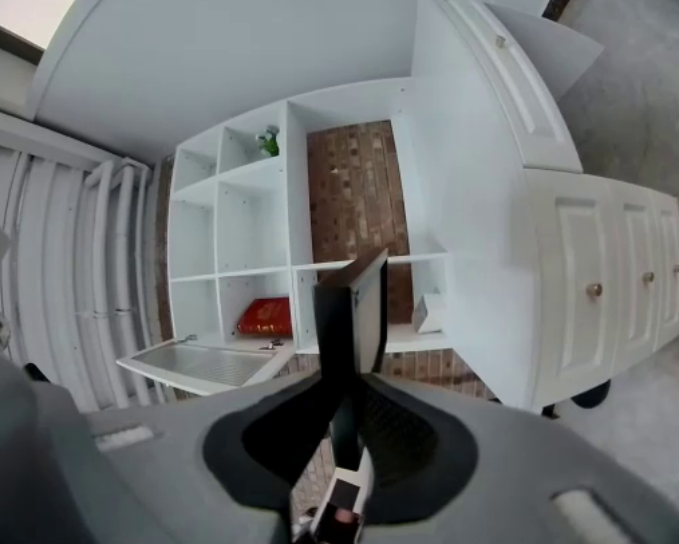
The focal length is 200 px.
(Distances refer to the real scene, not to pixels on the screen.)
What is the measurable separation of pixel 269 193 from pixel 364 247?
22.11 inches

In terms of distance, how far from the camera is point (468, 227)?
44.4 cm

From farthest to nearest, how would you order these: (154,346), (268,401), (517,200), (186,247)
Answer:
(186,247) > (154,346) > (517,200) > (268,401)

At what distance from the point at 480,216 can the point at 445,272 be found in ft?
0.890

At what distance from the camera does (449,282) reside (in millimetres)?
591

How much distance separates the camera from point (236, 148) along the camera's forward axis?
87.4 centimetres

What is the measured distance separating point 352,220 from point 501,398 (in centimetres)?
88.9

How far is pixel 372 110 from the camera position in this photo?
2.716ft

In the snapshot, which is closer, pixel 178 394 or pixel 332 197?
pixel 332 197

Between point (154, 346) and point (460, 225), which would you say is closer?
point (460, 225)

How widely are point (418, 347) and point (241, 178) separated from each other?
3.215ft

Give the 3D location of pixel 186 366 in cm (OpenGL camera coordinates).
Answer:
(-50.1, -30.9, -53.1)

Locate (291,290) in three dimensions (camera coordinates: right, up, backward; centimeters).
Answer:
(-17.0, -6.3, -69.7)

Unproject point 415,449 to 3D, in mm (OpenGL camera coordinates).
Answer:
(30, -68, -60)

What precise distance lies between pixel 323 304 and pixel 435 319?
0.653 meters

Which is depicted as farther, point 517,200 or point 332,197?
point 332,197

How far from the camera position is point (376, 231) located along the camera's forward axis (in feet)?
3.160

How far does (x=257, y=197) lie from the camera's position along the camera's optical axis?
3.270 ft

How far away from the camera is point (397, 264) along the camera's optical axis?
3.106 feet

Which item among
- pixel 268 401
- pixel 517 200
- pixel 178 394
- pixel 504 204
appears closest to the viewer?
pixel 268 401

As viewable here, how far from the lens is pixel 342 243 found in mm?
992

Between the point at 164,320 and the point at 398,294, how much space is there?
1689mm

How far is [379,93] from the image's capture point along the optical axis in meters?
0.715
